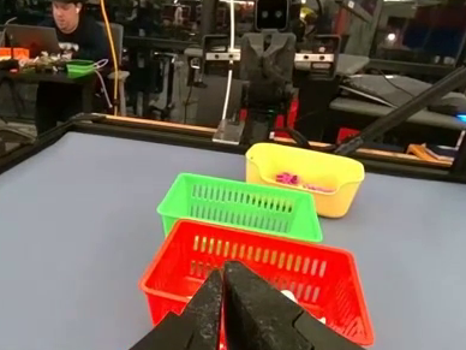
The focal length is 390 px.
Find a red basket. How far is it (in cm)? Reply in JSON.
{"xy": [309, 268], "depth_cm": 34.2}
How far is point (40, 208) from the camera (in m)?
0.489
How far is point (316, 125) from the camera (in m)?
1.010
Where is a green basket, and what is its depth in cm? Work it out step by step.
Position in the image: (250, 207)
Endpoints: (161, 203), (315, 210)
Size in pixels = sqrt((315 - 161)^2 + (210 - 203)^2) = 154 px
Real size: about 16.9 cm
Depth = focal length * real size / size in pixels = 390 * 16.9 / 154 = 42.8 cm
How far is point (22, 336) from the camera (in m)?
0.299
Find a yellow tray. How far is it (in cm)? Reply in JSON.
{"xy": [328, 171], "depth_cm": 57.8}
